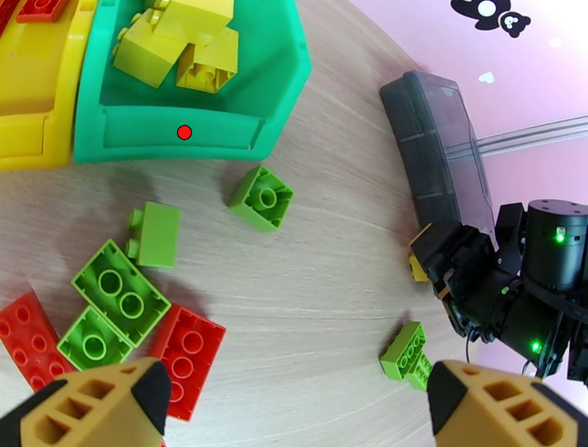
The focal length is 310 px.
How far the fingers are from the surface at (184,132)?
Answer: The distance from the fingertips to the surface at (184,132) is 5.0 inches.
